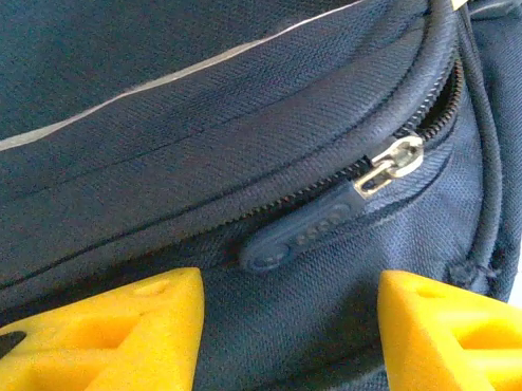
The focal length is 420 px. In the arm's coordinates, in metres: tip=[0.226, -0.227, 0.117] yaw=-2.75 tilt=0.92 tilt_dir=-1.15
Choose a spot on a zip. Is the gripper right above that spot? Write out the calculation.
Zip: pixel (279, 242)
Spot straight below the gripper: (289, 292)
Error right in the image ≈ -0.002 m
Error up in the image ≈ 0.008 m
Image right, in the arm's axes = (cos(yaw), sin(yaw)) = (cos(-2.75), sin(-2.75)) = (-0.924, -0.382)
Image up, in the arm's axes = (-sin(yaw), cos(yaw)) = (0.382, -0.924)
Move = error right * image right + error up * image up = -0.002 * (-0.924, -0.382) + 0.008 * (0.382, -0.924) = (0.005, -0.007) m
New position = tip + move = (0.226, -0.227) + (0.005, -0.007) = (0.231, -0.234) m
Distance to move = sqrt(0.005^2 + (-0.007)^2) = 0.009 m
Lined up (within 0.02 m)? 0.009 < 0.02, so yes
